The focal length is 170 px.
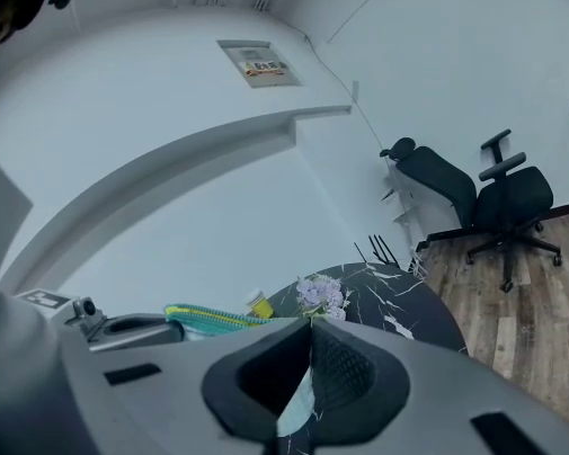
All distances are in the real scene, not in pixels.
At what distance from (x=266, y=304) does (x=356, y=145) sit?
1.241 meters

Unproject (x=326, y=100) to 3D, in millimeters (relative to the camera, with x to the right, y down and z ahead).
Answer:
(266, -918, 1050)

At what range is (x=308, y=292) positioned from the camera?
380mm

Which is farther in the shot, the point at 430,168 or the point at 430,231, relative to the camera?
the point at 430,231

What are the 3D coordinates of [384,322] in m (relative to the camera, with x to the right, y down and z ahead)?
(0.180, 0.177, 0.252)

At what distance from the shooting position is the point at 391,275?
13.96 inches

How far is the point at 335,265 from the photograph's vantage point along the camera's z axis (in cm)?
97.3

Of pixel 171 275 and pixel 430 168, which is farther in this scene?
pixel 430 168

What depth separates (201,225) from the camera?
2.405ft

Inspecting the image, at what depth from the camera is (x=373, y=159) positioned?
122.2 cm

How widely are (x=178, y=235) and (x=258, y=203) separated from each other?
0.397 meters

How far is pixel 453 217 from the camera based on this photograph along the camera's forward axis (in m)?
1.015

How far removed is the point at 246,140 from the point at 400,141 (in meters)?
1.072

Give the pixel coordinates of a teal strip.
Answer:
(298, 401)

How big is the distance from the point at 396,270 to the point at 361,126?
138.4 centimetres

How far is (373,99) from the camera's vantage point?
1082 millimetres

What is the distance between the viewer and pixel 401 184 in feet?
4.056

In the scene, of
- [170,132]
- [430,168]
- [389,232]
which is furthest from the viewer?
[389,232]
